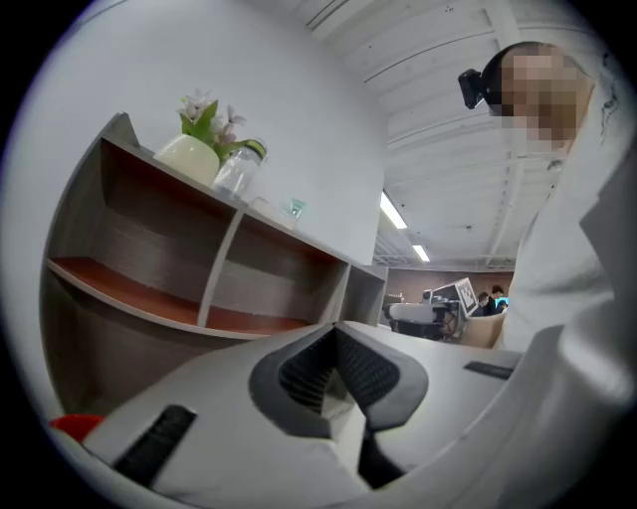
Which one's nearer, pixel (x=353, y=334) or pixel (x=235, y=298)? Pixel (x=353, y=334).
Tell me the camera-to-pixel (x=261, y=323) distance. 0.309 meters.
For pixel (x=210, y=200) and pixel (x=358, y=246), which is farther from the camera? Pixel (x=358, y=246).
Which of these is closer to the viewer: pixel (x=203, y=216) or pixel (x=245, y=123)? Pixel (x=203, y=216).
